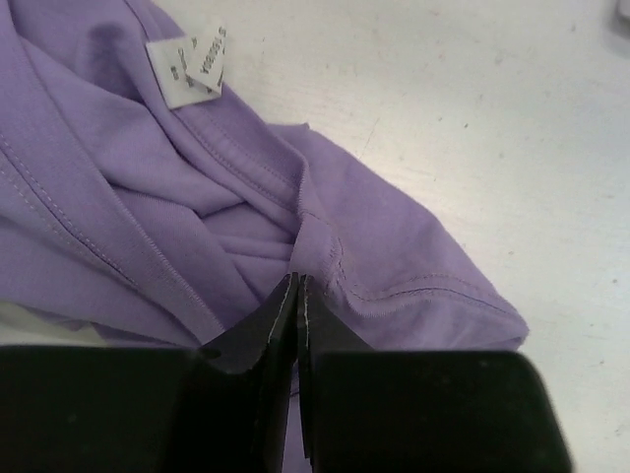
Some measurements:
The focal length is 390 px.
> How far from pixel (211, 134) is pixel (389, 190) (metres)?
Estimated: 0.081 m.
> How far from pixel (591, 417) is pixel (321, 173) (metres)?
Estimated: 0.192 m.
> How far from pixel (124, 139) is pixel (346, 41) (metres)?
Estimated: 0.112 m.
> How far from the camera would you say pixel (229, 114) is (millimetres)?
161 mm or so.
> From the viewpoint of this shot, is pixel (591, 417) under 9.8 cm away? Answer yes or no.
no
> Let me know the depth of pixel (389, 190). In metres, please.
Its depth is about 0.176 m.
